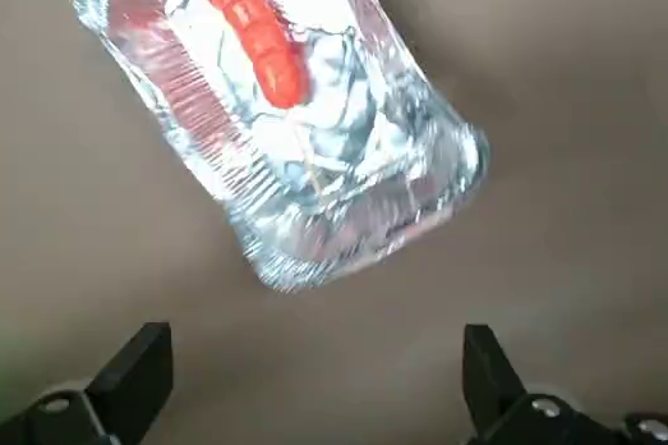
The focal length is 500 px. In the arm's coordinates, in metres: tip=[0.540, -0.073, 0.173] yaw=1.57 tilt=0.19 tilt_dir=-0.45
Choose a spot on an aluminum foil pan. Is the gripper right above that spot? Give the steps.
Aluminum foil pan: at (358, 165)
Going straight down, the gripper lands at: (360, 170)
Error right in the picture ≈ -0.002 m
Error up in the picture ≈ 0.003 m
Picture right, in the arm's axes = (cos(yaw), sin(yaw)) = (cos(1.57), sin(1.57)) = (0.001, 1.000)
Picture up, in the arm's axes = (-sin(yaw), cos(yaw)) = (-1.000, 0.001)
Move = error right × picture right + error up × picture up = -0.002 × (0.001, 1.000) + 0.003 × (-1.000, 0.001) = (-0.003, -0.002) m
Goal = tip + move = (0.540, -0.073) + (-0.003, -0.002) = (0.537, -0.075) m
Distance to move = √((-0.003)² + (-0.002)²) = 0.004 m
Lined up (within 0.02 m)? 0.004 < 0.02, so yes
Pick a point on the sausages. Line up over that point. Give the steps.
Sausages: at (249, 31)
Going straight down, the gripper lands at: (360, 170)
Error right in the picture ≈ -0.067 m
Error up in the picture ≈ 0.087 m
Picture right, in the arm's axes = (cos(yaw), sin(yaw)) = (cos(1.57), sin(1.57)) = (0.001, 1.000)
Picture up, in the arm's axes = (-sin(yaw), cos(yaw)) = (-1.000, 0.001)
Move = error right × picture right + error up × picture up = -0.067 × (0.001, 1.000) + 0.087 × (-1.000, 0.001) = (-0.087, -0.067) m
Goal = tip + move = (0.540, -0.073) + (-0.087, -0.067) = (0.453, -0.140) m
Distance to move = √((-0.087)² + (-0.067)²) = 0.110 m
Lined up before moving (within 0.02 m)? 0.110 ≥ 0.02, so no
